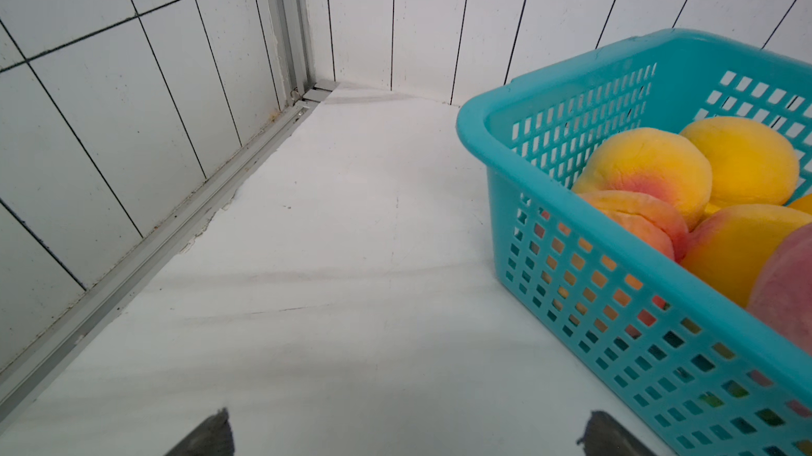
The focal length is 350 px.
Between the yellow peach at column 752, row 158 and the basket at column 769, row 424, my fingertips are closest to the basket.
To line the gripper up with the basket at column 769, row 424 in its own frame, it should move 5.0 inches right and 0.9 inches down.
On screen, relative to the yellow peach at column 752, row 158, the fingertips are lower.
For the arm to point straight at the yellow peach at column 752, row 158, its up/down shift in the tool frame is 1.1 inches up.
